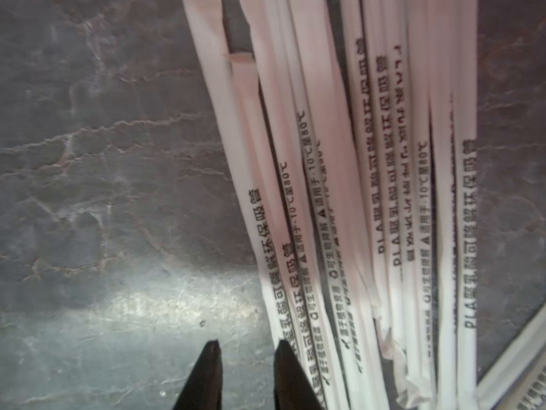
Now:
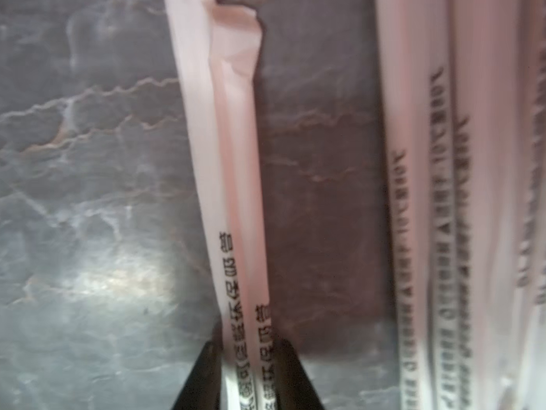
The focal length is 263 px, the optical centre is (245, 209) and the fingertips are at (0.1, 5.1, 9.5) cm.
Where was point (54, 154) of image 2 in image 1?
[58, 170]
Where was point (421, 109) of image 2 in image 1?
[294, 136]
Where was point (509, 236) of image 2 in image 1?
[366, 217]
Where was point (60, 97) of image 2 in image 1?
[63, 133]
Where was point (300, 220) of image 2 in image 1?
[229, 212]
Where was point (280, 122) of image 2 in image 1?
[209, 146]
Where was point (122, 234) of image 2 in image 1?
[104, 225]
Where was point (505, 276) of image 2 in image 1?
[368, 245]
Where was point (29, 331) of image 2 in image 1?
[34, 302]
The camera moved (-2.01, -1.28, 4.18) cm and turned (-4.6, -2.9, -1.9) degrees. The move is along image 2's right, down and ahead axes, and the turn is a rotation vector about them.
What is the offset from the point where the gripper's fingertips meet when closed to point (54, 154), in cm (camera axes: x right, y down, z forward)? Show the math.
Same point in image 1: (58, 170)
Lens distortion: small
Corrected for the turn = (58, 170) rotated by (4.6, 2.9, 1.9) degrees = (76, 144)
Disparity in x = 76 − 54 = 22 px
Pixels from centre = 76 − 245 = -169 px
Depth = (focal length × move right − pixels from centre × move ahead) / disparity = (263 × (-2.01) − (-169) × 4.18) / 22 = (-528.63 − (-706.42)) / 22 = 177.79 / 22 = 8.1 cm
Right of the camera = (x − centre x) × depth / focal length = (54 − 245) × 8.1 / 263 = -5.9 cm
Down from the camera = (y − centre y) × depth / focal length = (154 − 209) × 8.1 / 263 = -1.7 cm
Offset = (right, down, depth) − fingertips = (-5.9, -1.7, 8.1) − (0.1, 5.1, 9.5) = (-6.0, -6.8, -1.4) cm
Between the fingers? no
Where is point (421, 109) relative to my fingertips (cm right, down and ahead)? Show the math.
Same point in image 1: (294, 136)
Lens distortion: small
Corrected for the turn = (294, 136) rotated by (4.6, 2.9, 1.9) degrees = (312, 114)
Disparity in x = 312 − 421 = -109 px
Pixels from centre = 312 − 245 = 67 px
Depth = (focal length × move right − pixels from centre × move ahead) / disparity = (263 × (-2.01) − 67 × 4.18) / (-109) = (-528.63 − 280.06) / (-109) = -808.69 / (-109) = 7.4 cm
Right of the camera ≈ 5.0 cm
Down from the camera ≈ -2.6 cm
Offset = (right, down, depth) − fingertips = (5.0, -2.6, 7.4) − (0.1, 5.1, 9.5) = (4.9, -7.7, -2.1) cm
Between the fingers? no
